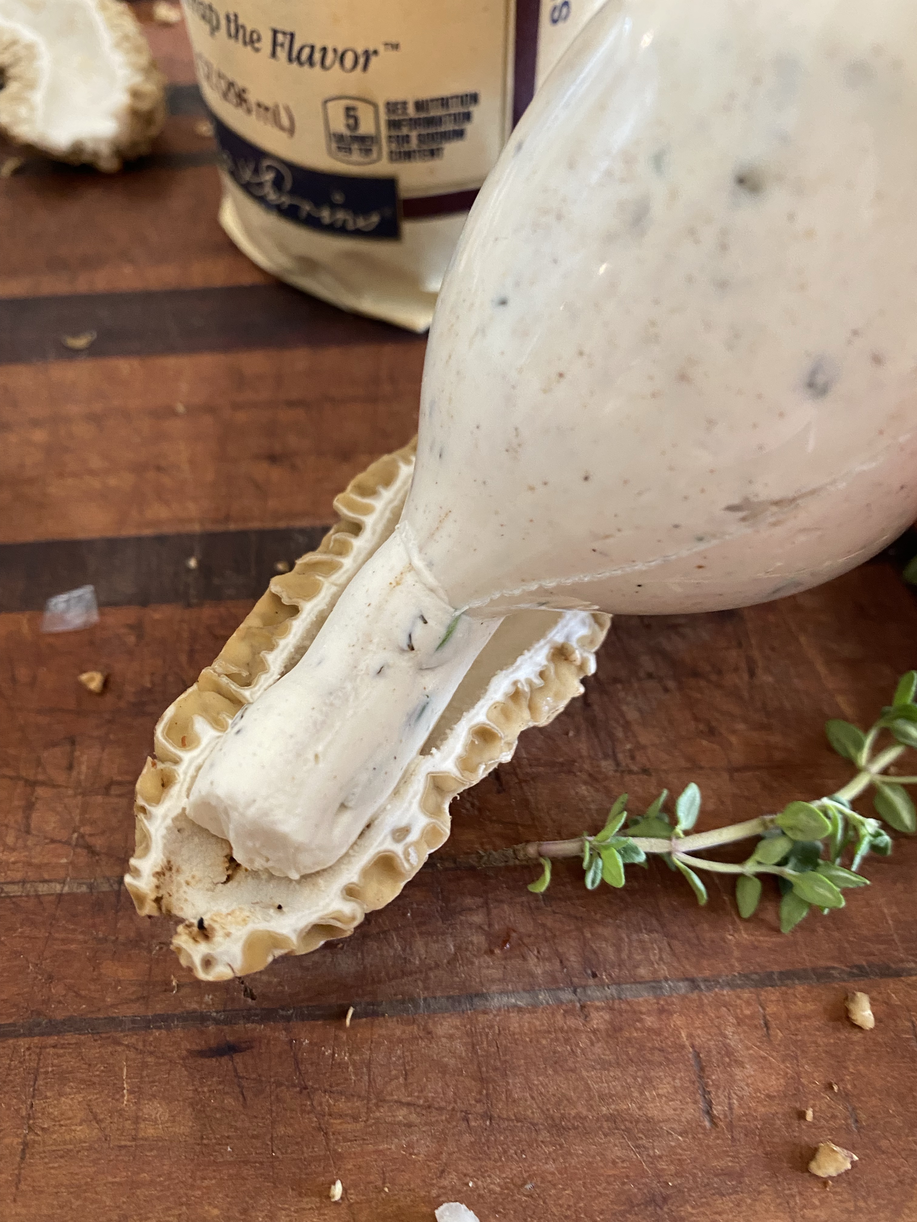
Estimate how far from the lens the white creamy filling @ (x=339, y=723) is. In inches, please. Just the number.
6.2
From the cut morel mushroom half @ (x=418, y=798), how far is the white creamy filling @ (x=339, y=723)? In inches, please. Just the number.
0.6
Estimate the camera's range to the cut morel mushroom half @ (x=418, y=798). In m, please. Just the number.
0.166
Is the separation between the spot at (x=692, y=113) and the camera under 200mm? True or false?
True.
